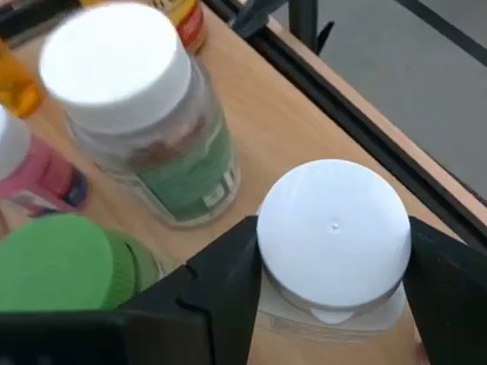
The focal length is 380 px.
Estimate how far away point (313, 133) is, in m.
0.25
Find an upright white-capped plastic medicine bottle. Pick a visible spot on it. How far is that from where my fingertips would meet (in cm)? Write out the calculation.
Where the fingertips would meet: pixel (335, 230), depth: about 10.9 cm
Upright white-capped plastic medicine bottle: pixel (334, 244), depth: about 8.9 cm
Forward = object depth - fingertip depth = 8.9 - 10.9 = -2.0 cm
Right of the fingertips: about -0.2 cm
Down from the fingertips: about 0.0 cm
Straight-line distance = sqrt(forward^2 + right^2 + down^2) = sqrt((-2.0)^2 + (-0.2)^2 + 0.0^2) = 2.0 cm
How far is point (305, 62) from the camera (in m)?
0.32
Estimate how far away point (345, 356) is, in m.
0.19
